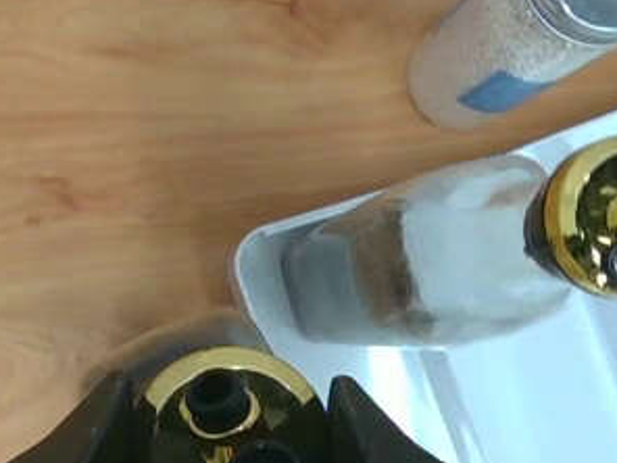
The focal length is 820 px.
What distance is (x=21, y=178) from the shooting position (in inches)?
15.97

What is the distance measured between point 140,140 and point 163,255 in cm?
6.1

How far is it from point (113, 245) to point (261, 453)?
0.995 feet

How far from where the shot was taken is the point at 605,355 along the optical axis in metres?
0.449

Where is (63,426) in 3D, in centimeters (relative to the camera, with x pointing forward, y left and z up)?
(11.1, 3.5, -2.7)

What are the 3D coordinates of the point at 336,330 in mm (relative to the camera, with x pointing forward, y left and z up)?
(355, -12, -43)

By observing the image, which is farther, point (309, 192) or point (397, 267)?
point (309, 192)

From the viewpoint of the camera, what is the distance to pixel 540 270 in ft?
0.704

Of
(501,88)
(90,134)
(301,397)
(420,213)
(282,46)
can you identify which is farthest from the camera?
(282,46)

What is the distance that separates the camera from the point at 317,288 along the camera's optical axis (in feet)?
1.173

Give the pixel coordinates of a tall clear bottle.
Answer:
[228,457]

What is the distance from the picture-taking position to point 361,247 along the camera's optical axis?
0.284 meters

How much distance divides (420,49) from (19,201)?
22.2cm

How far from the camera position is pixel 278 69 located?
0.441m

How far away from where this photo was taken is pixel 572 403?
1.460ft

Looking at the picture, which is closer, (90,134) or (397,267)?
(397,267)

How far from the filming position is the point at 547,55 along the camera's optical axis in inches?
13.51

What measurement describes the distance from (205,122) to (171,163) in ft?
0.093
